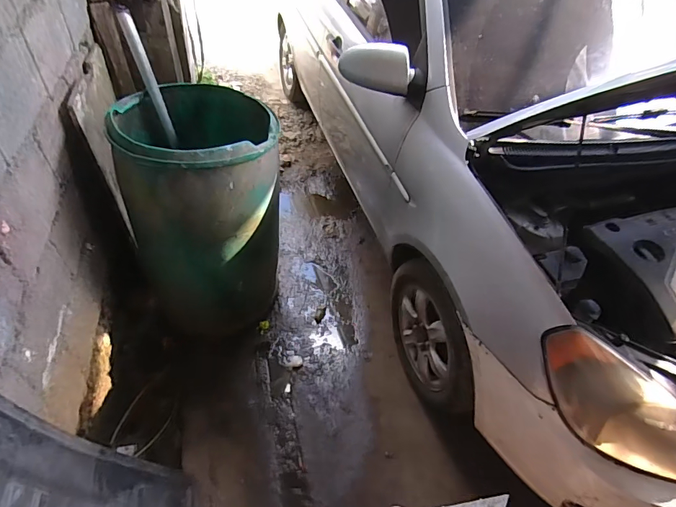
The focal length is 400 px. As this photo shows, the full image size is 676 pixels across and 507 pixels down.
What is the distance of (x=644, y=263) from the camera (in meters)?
1.12

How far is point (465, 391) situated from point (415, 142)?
84.5cm

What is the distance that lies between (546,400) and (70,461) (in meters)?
1.19

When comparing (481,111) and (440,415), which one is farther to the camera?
(440,415)

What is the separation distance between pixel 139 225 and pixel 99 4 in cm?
105.8

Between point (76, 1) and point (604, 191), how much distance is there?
2.09m

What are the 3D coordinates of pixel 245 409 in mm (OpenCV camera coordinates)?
(-376, 634, 1644)

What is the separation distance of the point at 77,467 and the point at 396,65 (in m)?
1.48

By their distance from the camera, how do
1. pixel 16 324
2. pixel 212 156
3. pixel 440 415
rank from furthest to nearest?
pixel 440 415 → pixel 212 156 → pixel 16 324

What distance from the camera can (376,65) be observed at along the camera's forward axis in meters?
1.40

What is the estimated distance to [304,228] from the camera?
2333 millimetres

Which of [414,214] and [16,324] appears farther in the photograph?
[414,214]

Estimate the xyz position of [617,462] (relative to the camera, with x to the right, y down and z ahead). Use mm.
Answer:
(674, 504, 974)

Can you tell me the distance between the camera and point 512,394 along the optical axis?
3.640 ft

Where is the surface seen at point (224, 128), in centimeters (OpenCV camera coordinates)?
(-47.7, -52.6, 170.1)

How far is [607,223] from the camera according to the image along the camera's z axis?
4.047 feet

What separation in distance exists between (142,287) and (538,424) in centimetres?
149.8

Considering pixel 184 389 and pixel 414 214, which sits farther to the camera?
pixel 184 389

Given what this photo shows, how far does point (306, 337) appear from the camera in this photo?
1.83 metres

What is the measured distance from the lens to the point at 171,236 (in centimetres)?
142.3

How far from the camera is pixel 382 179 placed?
5.525ft

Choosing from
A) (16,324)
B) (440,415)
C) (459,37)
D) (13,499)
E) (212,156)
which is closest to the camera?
(13,499)

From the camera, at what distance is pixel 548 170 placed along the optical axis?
48.52 inches
